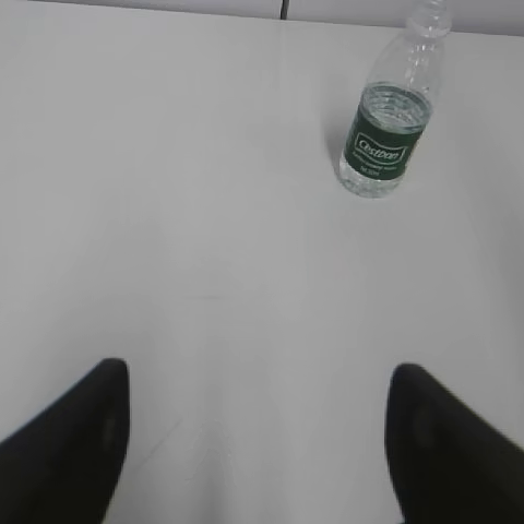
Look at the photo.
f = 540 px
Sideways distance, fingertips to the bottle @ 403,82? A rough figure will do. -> right by 11 cm
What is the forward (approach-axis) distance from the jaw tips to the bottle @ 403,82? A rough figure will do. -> 33 cm
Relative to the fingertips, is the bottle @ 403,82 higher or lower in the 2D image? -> higher
